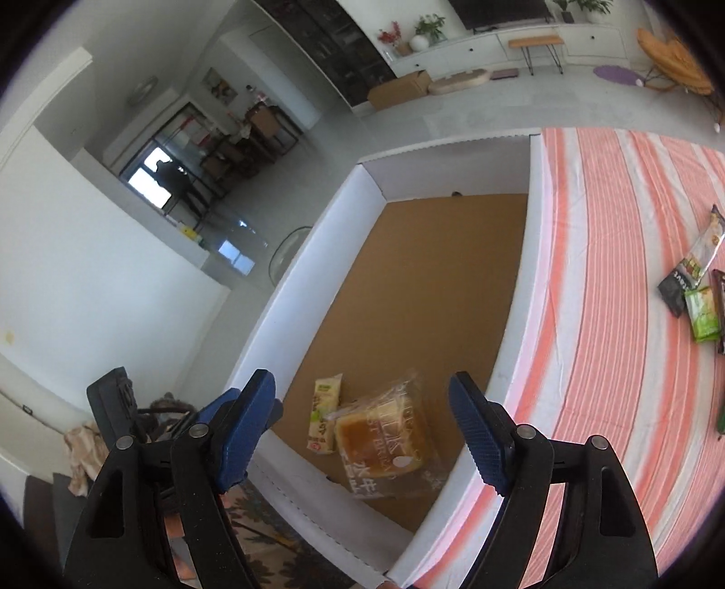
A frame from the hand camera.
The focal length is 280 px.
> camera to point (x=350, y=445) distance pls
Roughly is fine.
235 millimeters
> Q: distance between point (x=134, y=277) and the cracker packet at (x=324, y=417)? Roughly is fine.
1783 millimeters
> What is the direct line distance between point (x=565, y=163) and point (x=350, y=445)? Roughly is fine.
462 millimeters
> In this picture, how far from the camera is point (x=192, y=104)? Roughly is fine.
3385 millimeters
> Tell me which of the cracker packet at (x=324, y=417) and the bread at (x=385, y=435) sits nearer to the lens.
the bread
